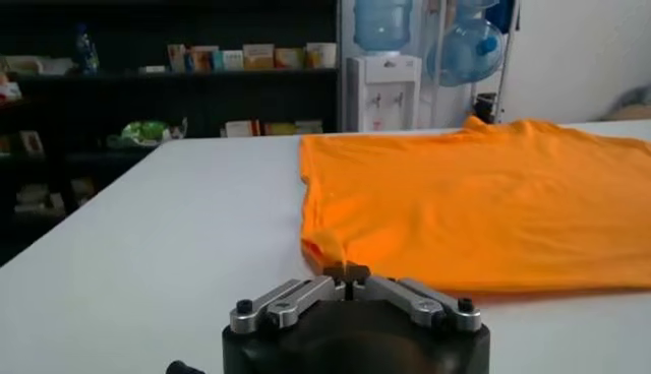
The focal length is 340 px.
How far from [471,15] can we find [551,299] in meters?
1.683

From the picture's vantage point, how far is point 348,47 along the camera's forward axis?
1.731 metres

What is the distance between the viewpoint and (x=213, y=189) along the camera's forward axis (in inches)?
17.22

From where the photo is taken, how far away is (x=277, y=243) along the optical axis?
1.048 feet

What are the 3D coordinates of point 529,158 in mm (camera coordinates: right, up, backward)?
(307, 49, -508)

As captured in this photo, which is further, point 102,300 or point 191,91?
point 191,91

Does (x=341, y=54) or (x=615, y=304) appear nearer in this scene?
(x=615, y=304)

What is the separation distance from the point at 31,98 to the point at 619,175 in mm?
1923

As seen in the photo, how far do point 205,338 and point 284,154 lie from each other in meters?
0.373

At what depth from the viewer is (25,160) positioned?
65.29 inches

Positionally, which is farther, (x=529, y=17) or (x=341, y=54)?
(x=529, y=17)

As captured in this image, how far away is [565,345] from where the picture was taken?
0.674 feet

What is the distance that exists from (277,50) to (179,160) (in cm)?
132.1

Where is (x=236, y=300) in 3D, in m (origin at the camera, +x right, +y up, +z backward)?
(-0.069, -0.082, -0.250)

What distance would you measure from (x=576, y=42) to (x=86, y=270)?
2.505 m

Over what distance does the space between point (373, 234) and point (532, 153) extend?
357mm

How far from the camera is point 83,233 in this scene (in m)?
0.345

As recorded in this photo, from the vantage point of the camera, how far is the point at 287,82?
1809mm

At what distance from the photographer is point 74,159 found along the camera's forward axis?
1611mm

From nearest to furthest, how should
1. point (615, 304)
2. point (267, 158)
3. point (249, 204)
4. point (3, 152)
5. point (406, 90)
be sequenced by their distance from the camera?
1. point (615, 304)
2. point (249, 204)
3. point (267, 158)
4. point (406, 90)
5. point (3, 152)

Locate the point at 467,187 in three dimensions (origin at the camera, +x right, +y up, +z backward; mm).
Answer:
(172, 3, -413)

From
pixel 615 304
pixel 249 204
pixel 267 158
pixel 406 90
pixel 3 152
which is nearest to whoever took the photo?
pixel 615 304

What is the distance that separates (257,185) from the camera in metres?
0.444
